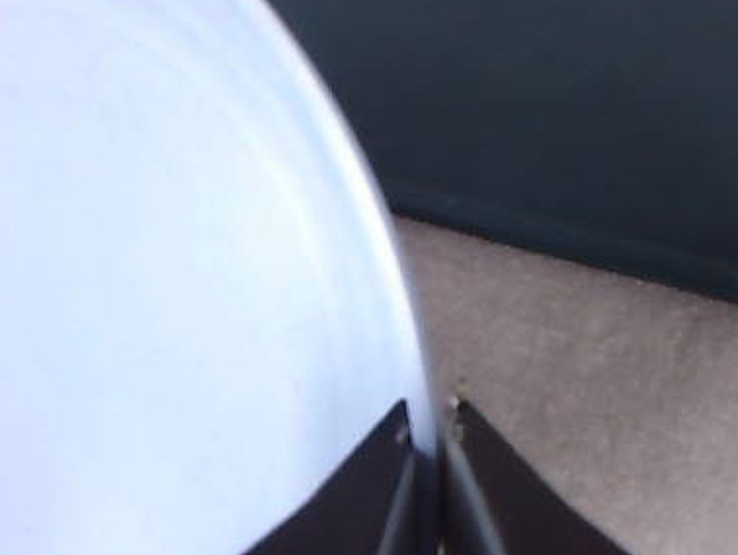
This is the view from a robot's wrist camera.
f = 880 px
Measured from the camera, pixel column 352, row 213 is 115 mm away.
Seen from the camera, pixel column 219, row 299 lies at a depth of 162 mm.
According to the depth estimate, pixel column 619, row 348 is 318 mm from the camera.
